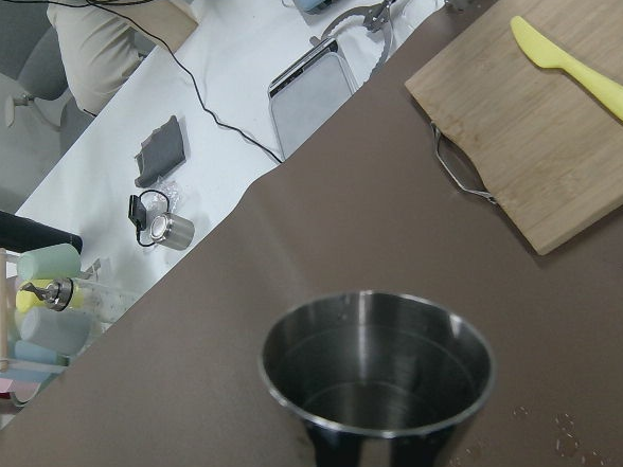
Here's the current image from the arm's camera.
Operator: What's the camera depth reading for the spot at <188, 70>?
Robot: about 105.1 cm
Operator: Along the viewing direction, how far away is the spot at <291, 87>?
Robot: about 77.9 cm
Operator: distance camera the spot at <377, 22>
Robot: about 73.9 cm
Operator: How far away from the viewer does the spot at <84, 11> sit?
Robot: about 127.1 cm
